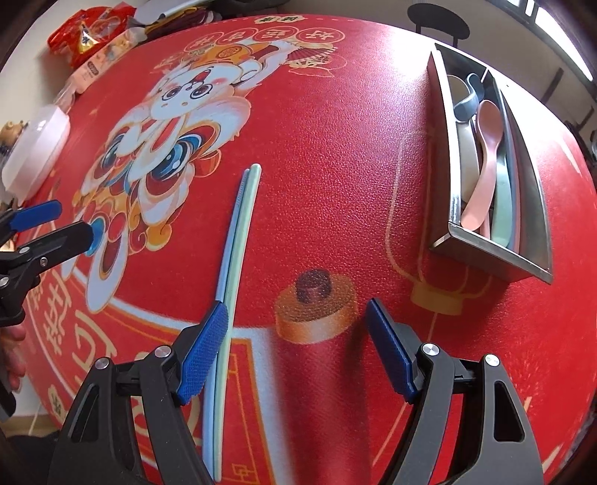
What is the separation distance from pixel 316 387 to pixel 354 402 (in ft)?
0.079

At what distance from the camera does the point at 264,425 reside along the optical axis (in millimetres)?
105

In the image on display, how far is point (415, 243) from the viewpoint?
0.129m

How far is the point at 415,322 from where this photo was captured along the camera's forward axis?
4.52 inches

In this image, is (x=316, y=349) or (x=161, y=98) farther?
(x=161, y=98)

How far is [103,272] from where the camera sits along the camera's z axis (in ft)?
0.474

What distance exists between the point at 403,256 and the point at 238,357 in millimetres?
113

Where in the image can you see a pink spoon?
[485, 149]

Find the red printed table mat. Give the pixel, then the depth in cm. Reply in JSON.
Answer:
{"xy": [336, 168], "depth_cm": 14.9}

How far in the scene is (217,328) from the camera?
101 mm

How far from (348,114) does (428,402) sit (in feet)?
0.642

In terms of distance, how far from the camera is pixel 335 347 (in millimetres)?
116

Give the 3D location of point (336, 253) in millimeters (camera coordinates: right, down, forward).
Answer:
(24, 3, 132)

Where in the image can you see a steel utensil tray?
(446, 156)

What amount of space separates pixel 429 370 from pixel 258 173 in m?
0.145

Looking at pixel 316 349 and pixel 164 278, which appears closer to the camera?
pixel 316 349

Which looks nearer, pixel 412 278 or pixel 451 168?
pixel 451 168

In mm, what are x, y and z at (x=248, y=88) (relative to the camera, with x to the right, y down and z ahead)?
(-46, -161, 189)

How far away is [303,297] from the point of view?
0.414ft

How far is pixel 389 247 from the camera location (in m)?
0.130
